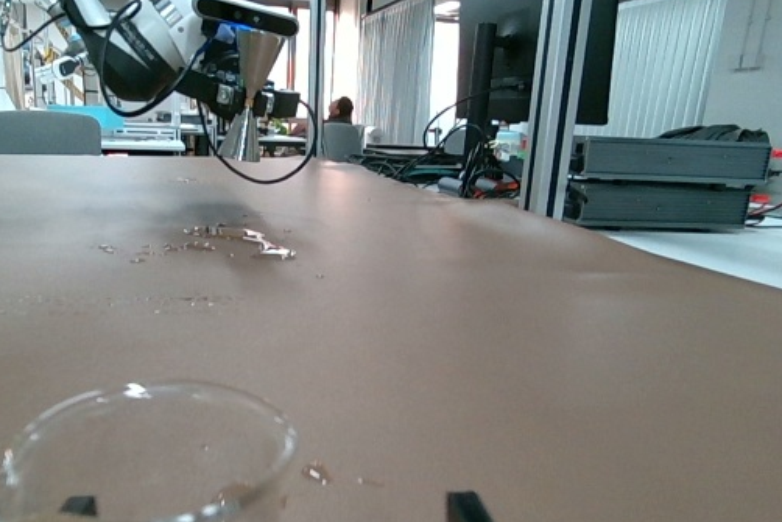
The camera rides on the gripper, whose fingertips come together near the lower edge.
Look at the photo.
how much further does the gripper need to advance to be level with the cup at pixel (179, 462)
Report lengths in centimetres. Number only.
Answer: 5.2
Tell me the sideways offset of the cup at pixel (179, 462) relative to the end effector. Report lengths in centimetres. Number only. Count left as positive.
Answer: +3.7
